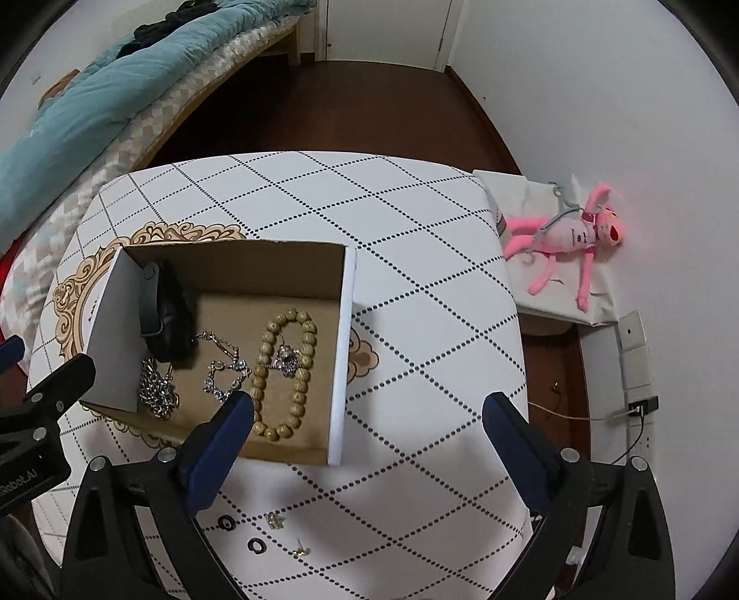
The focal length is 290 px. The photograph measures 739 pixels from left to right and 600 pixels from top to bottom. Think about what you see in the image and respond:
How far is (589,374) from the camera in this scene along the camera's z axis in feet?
1.910

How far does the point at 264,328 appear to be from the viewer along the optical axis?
0.208m

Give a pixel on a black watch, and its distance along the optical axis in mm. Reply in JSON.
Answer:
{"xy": [166, 319], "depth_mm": 165}

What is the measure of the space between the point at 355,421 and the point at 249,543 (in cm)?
13.0

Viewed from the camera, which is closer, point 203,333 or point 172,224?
point 203,333

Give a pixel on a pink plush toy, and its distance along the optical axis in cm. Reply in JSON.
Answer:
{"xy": [568, 245], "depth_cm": 54.7}

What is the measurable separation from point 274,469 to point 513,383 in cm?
19.7

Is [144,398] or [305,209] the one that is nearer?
[144,398]

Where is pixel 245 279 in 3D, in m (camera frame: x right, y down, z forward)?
(-0.090, -0.025, 0.196)

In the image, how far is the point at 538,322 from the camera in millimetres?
589

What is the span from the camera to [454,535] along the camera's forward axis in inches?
6.25

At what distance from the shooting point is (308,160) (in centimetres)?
28.8

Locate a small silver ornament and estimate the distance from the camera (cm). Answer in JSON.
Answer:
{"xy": [287, 359], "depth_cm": 19.9}

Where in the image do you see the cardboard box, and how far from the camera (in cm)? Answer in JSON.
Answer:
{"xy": [342, 351], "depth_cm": 13.7}

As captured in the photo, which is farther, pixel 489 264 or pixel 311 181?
pixel 311 181

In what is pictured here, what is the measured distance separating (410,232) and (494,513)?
0.256 metres

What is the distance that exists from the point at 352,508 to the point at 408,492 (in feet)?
0.136

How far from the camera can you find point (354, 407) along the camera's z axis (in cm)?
19.4

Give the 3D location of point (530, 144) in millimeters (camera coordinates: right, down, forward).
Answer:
(610, -633, 799)

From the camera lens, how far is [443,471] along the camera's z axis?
17.9 centimetres

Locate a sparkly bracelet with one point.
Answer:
(224, 369)

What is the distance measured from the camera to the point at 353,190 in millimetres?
274

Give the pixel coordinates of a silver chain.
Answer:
(160, 390)
